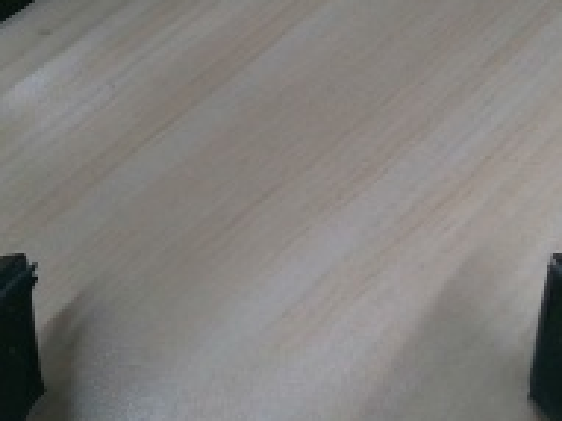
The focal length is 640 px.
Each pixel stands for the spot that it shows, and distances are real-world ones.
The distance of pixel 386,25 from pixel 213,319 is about 7.9 cm.
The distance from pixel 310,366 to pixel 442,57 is 7.6 cm.
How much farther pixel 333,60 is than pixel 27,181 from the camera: 2.2 cm.
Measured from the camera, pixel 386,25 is 14.6 cm away.
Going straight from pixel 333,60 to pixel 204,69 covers 2.8 cm.
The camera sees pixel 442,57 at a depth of 14.2 cm.
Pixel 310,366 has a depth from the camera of 10.3 cm.
